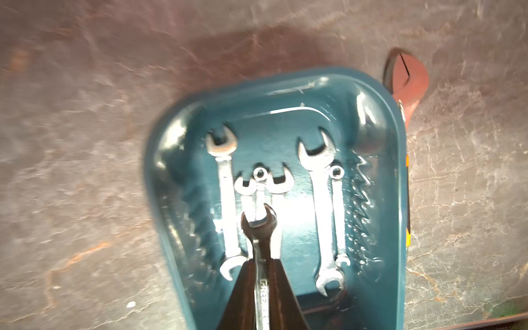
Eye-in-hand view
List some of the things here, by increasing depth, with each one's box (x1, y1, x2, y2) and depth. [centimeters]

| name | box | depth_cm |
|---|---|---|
| red pliers | [386, 52, 429, 248] | 16.1 |
| blue plastic tray | [145, 68, 408, 330] | 17.2 |

